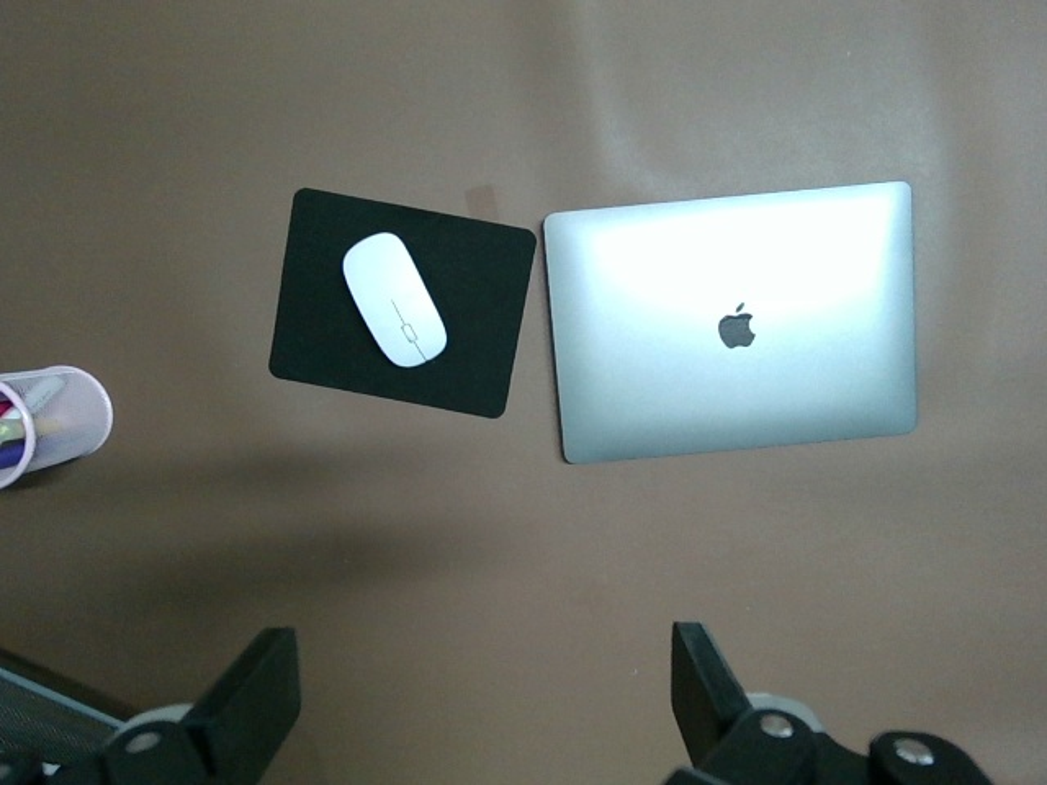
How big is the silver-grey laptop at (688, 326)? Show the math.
Physical size ≈ 30.2 cm
Opposite edges: (553, 339), (913, 307)
Size in pixels = √((913 − 553)² + (339 − 307)²) = 361 px
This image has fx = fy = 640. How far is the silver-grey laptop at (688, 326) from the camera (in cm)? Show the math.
Distance = focal length × physical size / size in pixels = 640 × 30.2 / 361 = 53.5 cm
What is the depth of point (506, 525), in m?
0.560
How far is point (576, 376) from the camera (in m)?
0.537
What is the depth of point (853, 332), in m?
0.529
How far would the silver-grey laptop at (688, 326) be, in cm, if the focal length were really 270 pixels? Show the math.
Distance = focal length × physical size / size in pixels = 270 × 30.2 / 361 = 22.6 cm
